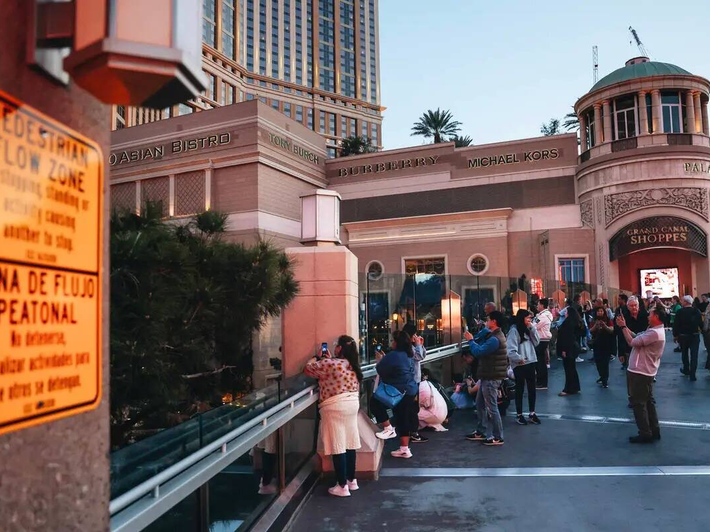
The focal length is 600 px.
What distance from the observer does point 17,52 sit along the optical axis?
59.5 inches

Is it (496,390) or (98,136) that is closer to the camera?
(98,136)

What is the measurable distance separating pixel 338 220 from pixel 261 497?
3.86 meters

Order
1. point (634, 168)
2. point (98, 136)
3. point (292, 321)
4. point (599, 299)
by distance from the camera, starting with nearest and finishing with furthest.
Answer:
point (98, 136)
point (292, 321)
point (599, 299)
point (634, 168)

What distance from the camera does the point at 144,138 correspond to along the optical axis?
122 feet

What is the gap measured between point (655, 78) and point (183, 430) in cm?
3336

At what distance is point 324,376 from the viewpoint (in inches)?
246

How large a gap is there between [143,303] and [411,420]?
366 cm

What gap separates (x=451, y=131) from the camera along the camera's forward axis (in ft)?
176

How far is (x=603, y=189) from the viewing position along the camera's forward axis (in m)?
30.9

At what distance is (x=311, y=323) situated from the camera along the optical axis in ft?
24.6

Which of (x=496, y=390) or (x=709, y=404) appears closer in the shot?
(x=496, y=390)

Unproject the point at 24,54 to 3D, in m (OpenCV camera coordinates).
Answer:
(-0.85, -0.55, 1.53)

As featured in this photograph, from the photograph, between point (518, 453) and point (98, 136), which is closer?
point (98, 136)

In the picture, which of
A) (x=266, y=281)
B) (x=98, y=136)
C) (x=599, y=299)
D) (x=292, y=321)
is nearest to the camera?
(x=98, y=136)

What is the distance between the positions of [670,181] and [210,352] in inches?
1085

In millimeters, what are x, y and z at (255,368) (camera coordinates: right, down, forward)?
(-1917, 1971, 11601)

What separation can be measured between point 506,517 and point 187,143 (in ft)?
111

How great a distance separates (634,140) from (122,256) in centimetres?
2999

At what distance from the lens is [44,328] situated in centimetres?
150

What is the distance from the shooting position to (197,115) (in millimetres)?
35818

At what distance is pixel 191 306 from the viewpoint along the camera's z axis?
8580 millimetres

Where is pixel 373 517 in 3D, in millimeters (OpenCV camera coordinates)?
(166, 2262, 5440)
